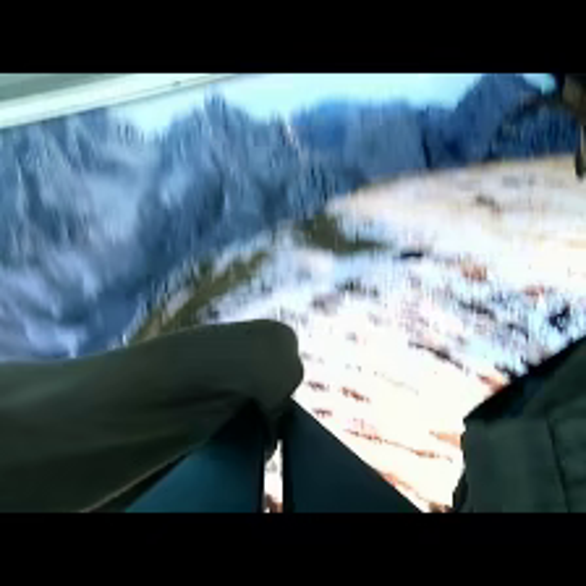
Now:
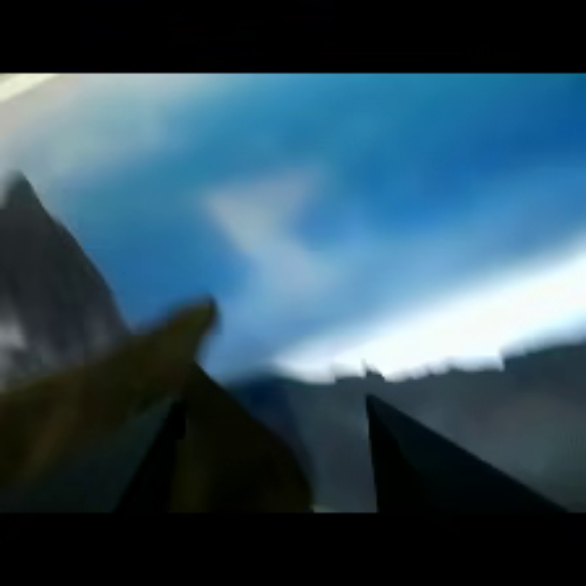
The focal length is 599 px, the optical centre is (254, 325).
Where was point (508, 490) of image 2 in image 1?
on the gripper
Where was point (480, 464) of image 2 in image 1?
on the gripper
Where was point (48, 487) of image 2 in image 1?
on the gripper
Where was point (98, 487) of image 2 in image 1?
on the gripper
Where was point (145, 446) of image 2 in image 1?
on the gripper
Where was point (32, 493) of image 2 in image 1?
on the gripper
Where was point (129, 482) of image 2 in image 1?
on the gripper
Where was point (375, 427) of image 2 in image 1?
on the gripper
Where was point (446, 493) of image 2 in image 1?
on the gripper
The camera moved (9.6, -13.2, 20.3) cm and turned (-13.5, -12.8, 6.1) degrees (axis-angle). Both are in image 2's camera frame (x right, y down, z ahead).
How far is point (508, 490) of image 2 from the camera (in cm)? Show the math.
In image 1: it moves with the camera, so can't triangulate
Depth by eye ~ 12.5 cm
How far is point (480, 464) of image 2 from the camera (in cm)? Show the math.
In image 1: it moves with the camera, so can't triangulate
Depth by eye ~ 13.9 cm
